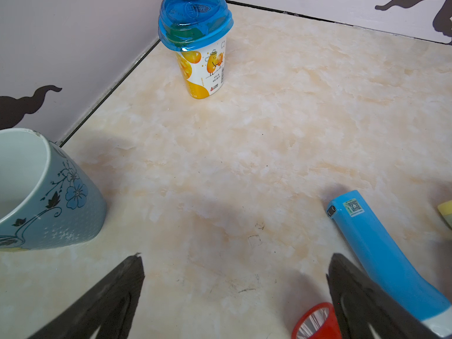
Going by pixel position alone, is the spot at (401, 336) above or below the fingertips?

The spot at (401, 336) appears below the fingertips in the camera image.

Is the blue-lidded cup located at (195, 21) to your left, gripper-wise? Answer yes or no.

yes

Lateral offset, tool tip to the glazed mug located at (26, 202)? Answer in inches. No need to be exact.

5 in left, more or less.

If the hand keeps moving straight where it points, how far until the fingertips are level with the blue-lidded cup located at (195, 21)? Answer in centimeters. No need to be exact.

That'd be 21 cm.

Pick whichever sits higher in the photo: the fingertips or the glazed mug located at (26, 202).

The glazed mug located at (26, 202) is higher in the photo.

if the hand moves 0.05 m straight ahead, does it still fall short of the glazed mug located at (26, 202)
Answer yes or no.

no

